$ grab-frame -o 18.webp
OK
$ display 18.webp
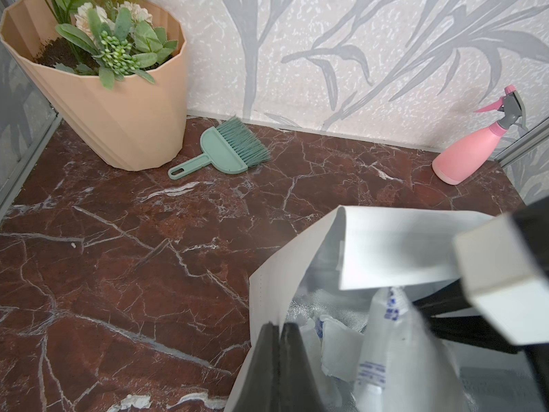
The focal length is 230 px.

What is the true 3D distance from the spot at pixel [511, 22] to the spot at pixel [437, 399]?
Approximately 64.7cm.
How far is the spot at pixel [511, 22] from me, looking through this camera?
Approximately 43.1cm.
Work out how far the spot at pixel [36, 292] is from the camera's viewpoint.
Approximately 30.3cm.
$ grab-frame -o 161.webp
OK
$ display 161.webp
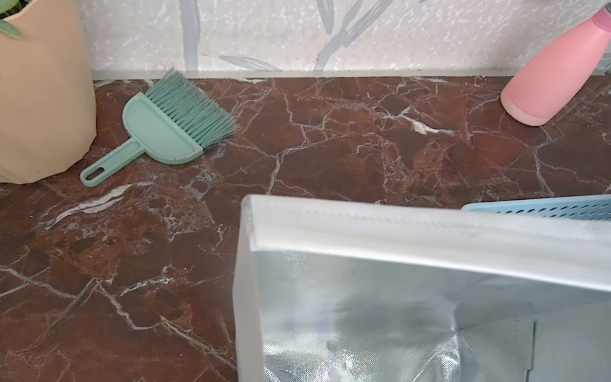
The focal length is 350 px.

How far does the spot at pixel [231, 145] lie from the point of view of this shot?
Approximately 46.3cm.
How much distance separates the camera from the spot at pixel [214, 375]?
Approximately 31.3cm.
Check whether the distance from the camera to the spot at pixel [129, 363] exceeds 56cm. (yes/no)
No.
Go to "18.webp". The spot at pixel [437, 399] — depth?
Approximately 12.2cm.
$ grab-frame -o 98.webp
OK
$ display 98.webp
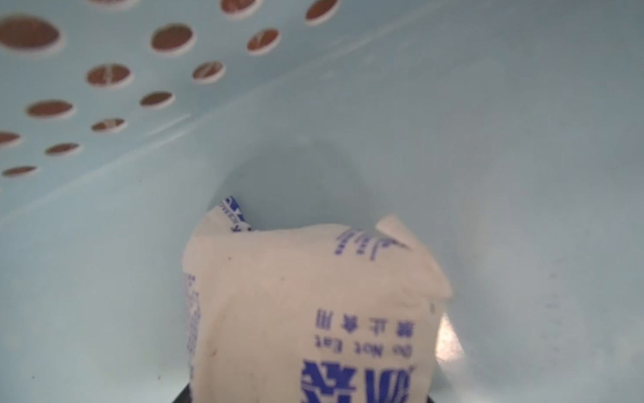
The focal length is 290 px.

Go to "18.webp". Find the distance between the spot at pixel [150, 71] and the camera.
Approximately 27.7cm.
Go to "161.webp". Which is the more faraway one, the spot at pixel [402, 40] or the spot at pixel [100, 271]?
The spot at pixel [402, 40].
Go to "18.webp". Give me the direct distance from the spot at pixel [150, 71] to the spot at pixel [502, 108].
Approximately 66.2cm.
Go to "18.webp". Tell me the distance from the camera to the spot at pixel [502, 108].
Approximately 47.4cm.
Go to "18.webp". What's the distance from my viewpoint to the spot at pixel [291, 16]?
Approximately 40.9cm.
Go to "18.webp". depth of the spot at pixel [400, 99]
Approximately 55.2cm.
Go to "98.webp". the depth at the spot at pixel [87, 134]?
Approximately 7.8cm.
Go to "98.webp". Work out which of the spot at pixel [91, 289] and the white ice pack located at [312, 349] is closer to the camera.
The white ice pack located at [312, 349].
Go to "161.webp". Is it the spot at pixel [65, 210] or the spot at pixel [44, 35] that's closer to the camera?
The spot at pixel [44, 35].
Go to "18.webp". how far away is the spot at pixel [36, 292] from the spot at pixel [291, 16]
Approximately 54.6cm.
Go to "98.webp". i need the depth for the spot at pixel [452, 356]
Approximately 9.8cm.
